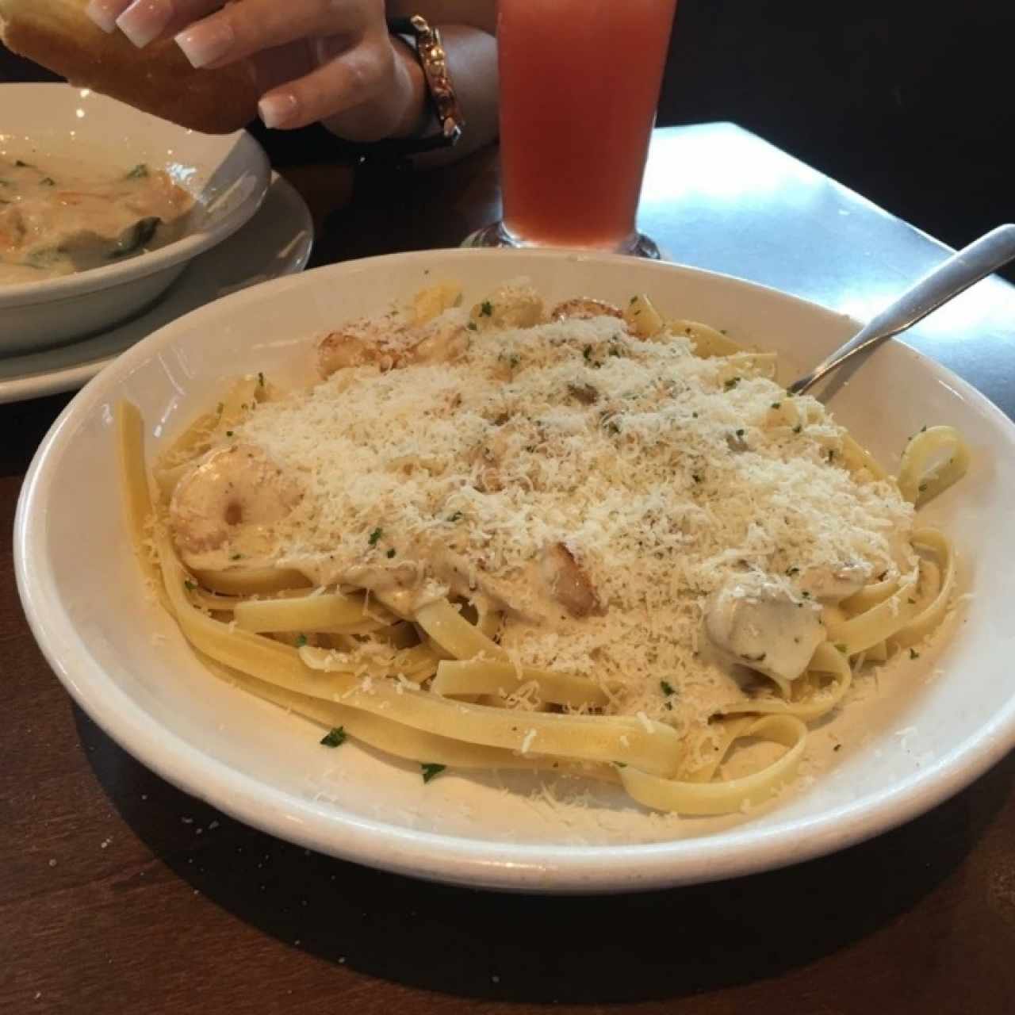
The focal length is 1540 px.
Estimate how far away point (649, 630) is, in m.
0.40
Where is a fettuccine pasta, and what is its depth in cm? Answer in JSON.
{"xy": [544, 545], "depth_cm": 40.5}
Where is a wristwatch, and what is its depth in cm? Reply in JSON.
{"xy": [434, 83], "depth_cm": 68.2}
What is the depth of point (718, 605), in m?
0.39
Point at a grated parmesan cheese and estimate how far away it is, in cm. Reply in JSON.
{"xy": [572, 488], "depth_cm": 42.9}
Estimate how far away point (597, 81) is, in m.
0.58
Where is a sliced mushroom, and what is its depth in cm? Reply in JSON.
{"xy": [764, 627], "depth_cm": 39.0}
